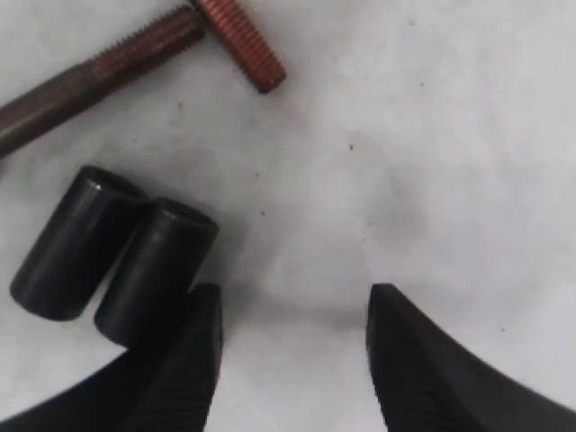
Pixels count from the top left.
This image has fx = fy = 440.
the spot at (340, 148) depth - 124 millimetres
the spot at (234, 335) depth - 128 millimetres
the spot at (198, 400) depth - 107 millimetres
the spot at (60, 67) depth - 112 millimetres
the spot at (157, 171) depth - 118 millimetres
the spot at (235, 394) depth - 131 millimetres
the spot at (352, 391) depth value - 137 millimetres
